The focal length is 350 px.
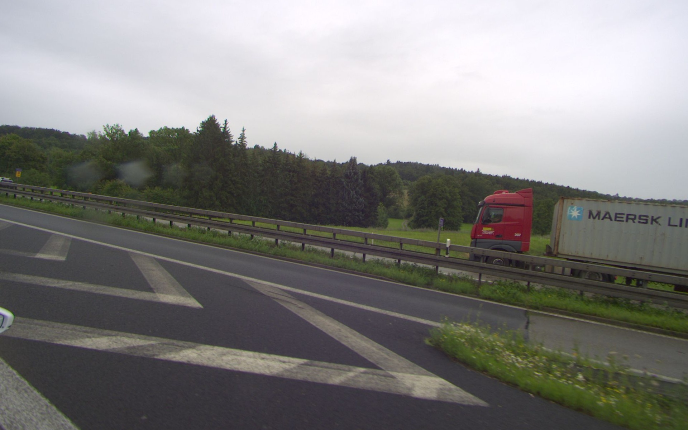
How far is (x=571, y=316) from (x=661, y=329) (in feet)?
5.84

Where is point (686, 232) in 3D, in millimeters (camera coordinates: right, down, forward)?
(13098, 294, 13596)

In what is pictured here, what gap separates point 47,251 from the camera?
8146 mm

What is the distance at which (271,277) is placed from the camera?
8592 mm

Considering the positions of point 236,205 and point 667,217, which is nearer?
point 667,217

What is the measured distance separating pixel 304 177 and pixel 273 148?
8.74 m

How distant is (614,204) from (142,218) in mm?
21794

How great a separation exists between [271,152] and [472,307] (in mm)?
71836

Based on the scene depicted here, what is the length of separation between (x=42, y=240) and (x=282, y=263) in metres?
6.50

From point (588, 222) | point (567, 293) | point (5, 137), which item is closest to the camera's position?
point (567, 293)

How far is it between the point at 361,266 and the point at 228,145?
231 ft

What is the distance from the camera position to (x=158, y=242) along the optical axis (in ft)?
41.9

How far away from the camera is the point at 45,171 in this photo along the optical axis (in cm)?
6885

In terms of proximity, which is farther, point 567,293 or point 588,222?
point 588,222

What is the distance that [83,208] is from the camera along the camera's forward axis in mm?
21116

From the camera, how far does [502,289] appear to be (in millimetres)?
9840

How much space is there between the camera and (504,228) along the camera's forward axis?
644 inches

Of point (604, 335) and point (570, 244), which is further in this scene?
point (570, 244)

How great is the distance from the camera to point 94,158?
78.1m

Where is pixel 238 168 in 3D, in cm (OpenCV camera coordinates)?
(-2204, -1099, 7256)

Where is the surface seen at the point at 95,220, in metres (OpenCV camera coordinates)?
(-12.95, -0.22, 18.29)

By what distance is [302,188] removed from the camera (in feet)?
256

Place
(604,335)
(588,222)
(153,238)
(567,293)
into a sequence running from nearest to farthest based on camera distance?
(604,335) < (567,293) < (153,238) < (588,222)
